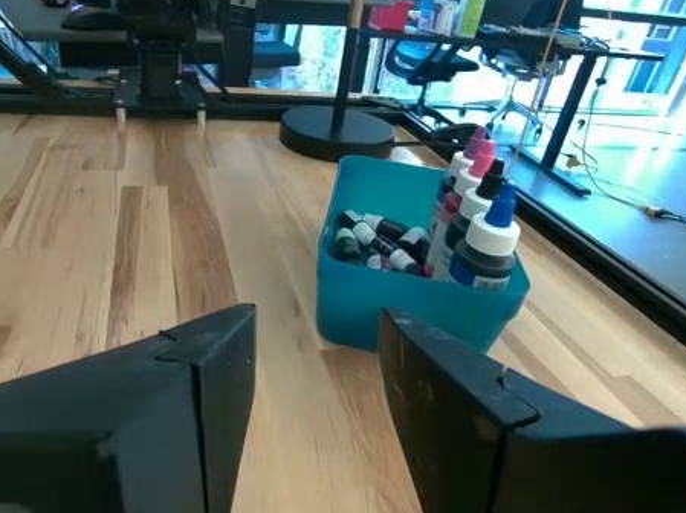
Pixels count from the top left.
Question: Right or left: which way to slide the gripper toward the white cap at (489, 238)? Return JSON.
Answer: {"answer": "right"}

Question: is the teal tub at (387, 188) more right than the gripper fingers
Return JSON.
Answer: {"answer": true}

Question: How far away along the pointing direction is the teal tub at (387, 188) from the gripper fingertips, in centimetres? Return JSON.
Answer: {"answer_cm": 34.2}

